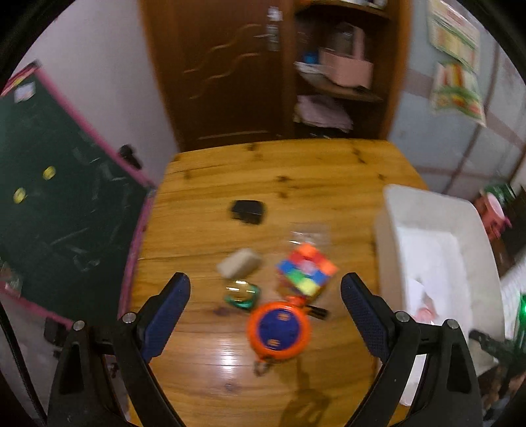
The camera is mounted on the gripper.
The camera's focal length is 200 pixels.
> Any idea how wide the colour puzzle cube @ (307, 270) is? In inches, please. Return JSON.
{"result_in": 2.3}
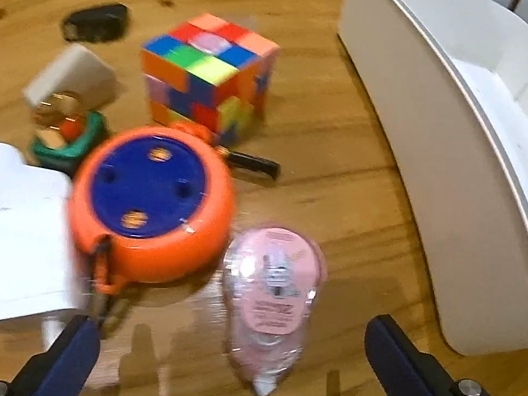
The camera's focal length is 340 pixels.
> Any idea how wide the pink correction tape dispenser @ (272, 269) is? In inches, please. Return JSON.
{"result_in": 1.5}
